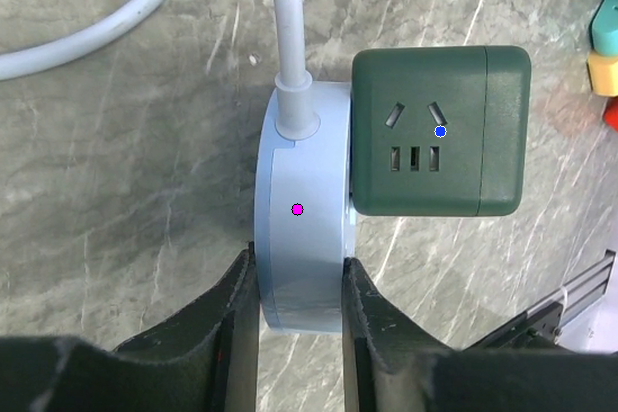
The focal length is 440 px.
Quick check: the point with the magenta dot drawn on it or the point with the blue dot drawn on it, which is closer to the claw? the point with the magenta dot drawn on it
